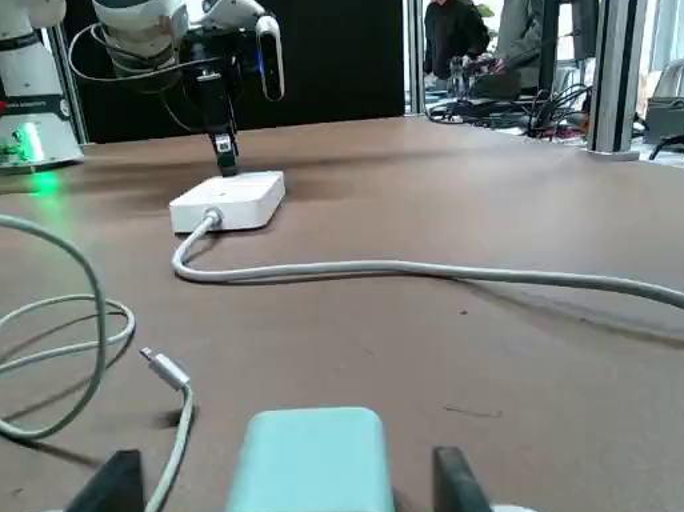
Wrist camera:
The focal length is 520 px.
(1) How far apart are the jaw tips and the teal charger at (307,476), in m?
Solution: 0.029 m
